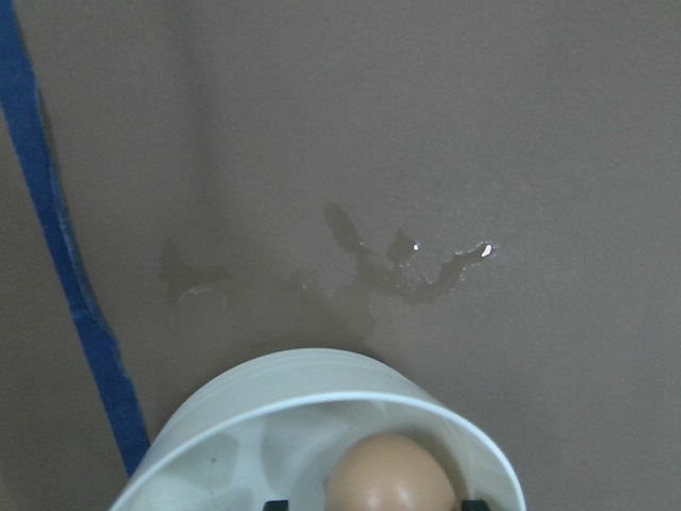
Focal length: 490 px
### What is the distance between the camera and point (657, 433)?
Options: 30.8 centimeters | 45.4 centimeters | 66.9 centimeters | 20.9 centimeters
20.9 centimeters

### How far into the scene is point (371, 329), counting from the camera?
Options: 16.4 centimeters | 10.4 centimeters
16.4 centimeters

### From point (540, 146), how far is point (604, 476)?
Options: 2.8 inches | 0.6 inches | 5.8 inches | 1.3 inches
5.8 inches

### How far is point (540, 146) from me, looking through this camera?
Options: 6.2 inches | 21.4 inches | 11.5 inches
6.2 inches

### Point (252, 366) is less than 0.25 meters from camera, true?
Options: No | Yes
Yes

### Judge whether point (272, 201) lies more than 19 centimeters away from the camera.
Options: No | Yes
No

